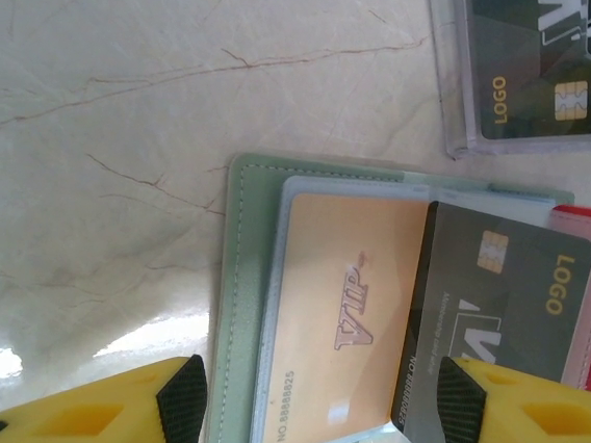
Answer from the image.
**To drag the black card @ (497, 307) toward the middle of the image, which side of it do you hold, right or left?**
left

**Suppose a pointer is wrongly resting on the orange VIP card @ (345, 338) instead of the black card @ (497, 307). To fix it, should it slide right or left in the picture?**
right

